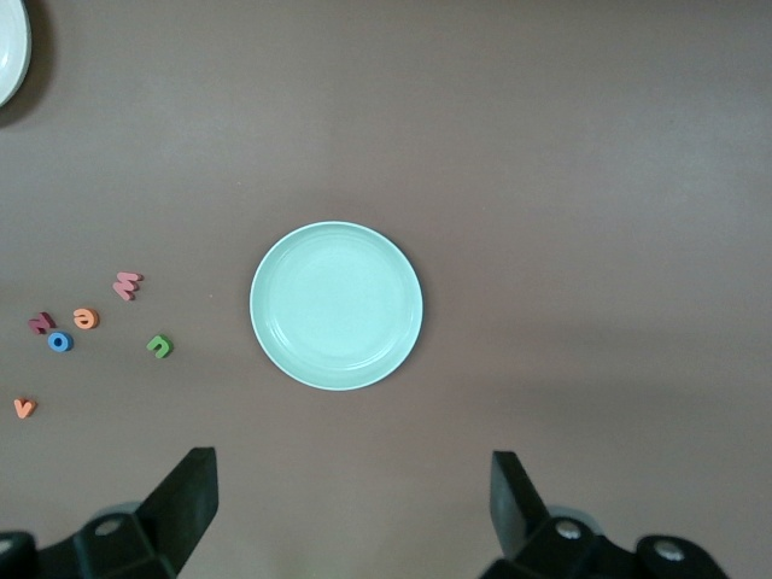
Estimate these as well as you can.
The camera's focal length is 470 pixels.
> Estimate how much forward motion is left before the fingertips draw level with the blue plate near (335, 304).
0.392 m
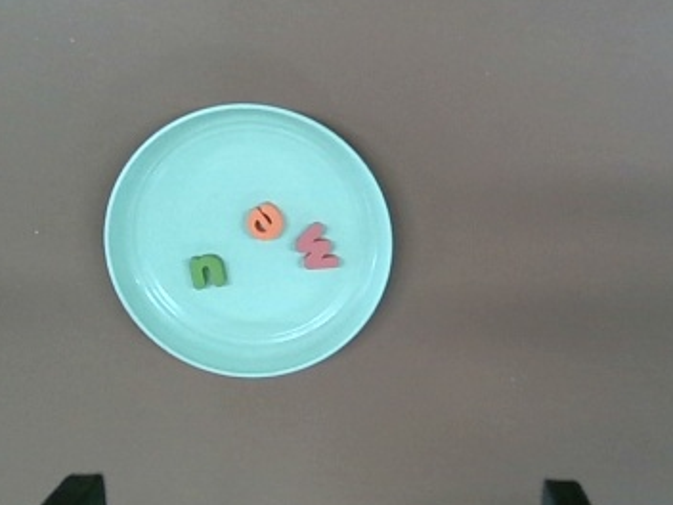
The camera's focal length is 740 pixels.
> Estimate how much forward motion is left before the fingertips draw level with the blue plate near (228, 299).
0.378 m
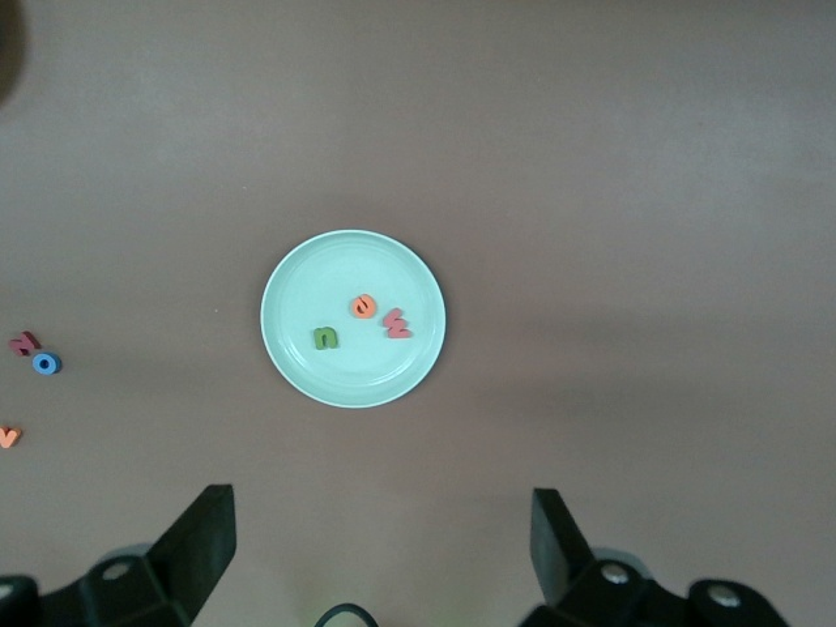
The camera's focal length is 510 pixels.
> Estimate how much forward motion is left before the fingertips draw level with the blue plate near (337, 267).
0.395 m
